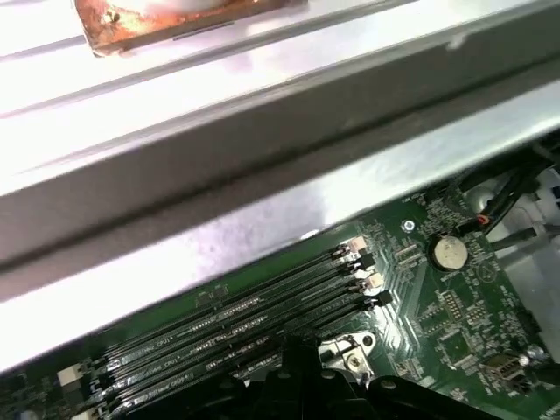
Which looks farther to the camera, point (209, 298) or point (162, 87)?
point (162, 87)

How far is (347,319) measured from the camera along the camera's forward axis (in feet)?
0.62

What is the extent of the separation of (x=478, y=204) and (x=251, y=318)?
0.17m

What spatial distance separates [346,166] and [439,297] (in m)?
0.18

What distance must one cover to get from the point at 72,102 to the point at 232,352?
176mm

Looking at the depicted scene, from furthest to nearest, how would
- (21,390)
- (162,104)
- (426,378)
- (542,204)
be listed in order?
(542,204)
(162,104)
(426,378)
(21,390)

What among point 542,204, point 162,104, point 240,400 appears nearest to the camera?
point 240,400

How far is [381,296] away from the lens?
178 mm

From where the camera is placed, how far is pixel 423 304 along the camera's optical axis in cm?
19.7

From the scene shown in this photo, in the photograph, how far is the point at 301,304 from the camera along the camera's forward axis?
7.35 inches

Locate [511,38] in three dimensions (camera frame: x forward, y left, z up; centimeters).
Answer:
(5.2, -3.5, 2.7)

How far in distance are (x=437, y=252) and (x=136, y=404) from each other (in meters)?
0.18

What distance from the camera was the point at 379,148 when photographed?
0.155ft

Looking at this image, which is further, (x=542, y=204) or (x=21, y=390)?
(x=542, y=204)

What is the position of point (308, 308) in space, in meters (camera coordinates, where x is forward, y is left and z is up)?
(0.186, -0.016, -0.050)

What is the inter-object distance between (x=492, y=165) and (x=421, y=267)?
0.329 feet

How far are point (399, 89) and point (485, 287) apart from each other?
0.20 metres

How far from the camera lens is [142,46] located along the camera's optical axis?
228 mm

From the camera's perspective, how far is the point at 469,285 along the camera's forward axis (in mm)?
203

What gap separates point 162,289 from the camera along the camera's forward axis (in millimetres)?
40

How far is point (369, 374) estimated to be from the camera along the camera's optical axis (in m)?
0.18

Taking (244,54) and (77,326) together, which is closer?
(77,326)

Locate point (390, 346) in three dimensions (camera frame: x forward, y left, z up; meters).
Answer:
(0.189, -0.061, -0.073)
